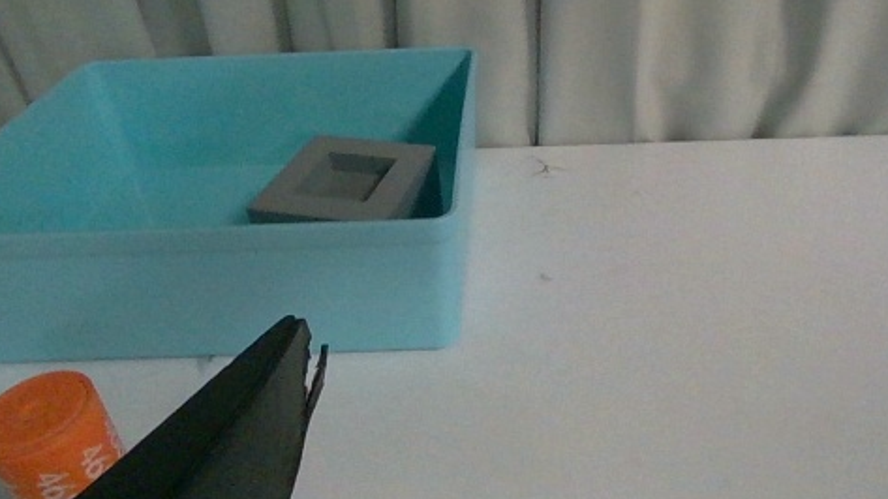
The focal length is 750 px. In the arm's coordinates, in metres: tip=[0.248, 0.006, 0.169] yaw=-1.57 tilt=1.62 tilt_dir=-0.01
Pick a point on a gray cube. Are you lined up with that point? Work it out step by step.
Gray cube: pixel (338, 179)
Where the gripper would land if it went straight down: below the picture
Error right in the picture ~ -0.132 m
Error up in the picture ~ 0.348 m
Picture right, in the arm's axes = (cos(yaw), sin(yaw)) = (cos(-1.57), sin(-1.57)) = (0.001, -1.000)
Picture up, in the arm's axes = (-sin(yaw), cos(yaw)) = (1.000, 0.001)
Move = error right * picture right + error up * picture up = -0.132 * (0.001, -1.000) + 0.348 * (1.000, 0.001) = (0.348, 0.132) m
Target = tip + move = (0.248, 0.006) + (0.348, 0.132) = (0.596, 0.138) m
Distance to move = sqrt(0.348**2 + 0.132**2) = 0.372 m
Lined up (within 0.02 m)? 0.372 >= 0.02, so no
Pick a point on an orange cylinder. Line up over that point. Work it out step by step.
Orange cylinder: pixel (45, 438)
Where the gripper would land if it went straight down: below the picture
Error right in the picture ~ -0.210 m
Error up in the picture ~ 0.138 m
Picture right, in the arm's axes = (cos(yaw), sin(yaw)) = (cos(-1.57), sin(-1.57)) = (0.001, -1.000)
Picture up, in the arm's axes = (-sin(yaw), cos(yaw)) = (1.000, 0.001)
Move = error right * picture right + error up * picture up = -0.210 * (0.001, -1.000) + 0.138 * (1.000, 0.001) = (0.138, 0.210) m
Target = tip + move = (0.248, 0.006) + (0.138, 0.210) = (0.386, 0.216) m
Distance to move = sqrt(0.138**2 + 0.210**2) = 0.251 m
Lined up to begin with (within 0.02 m)? 0.251 >= 0.02, so no
